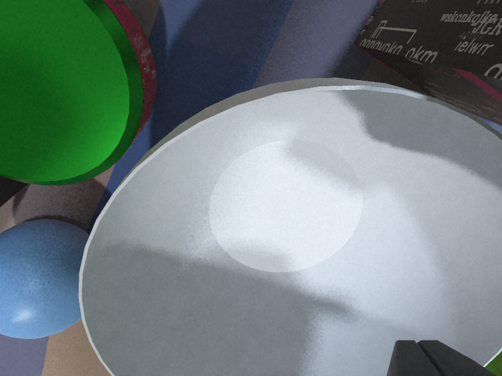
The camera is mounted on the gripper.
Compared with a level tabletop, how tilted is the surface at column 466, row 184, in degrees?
65 degrees
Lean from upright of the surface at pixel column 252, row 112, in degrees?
37 degrees
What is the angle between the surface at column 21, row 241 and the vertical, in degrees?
14 degrees
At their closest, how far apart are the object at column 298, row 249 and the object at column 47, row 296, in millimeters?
22 mm
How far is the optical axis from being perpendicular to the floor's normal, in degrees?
62 degrees
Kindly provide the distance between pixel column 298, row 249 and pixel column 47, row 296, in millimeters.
129 mm
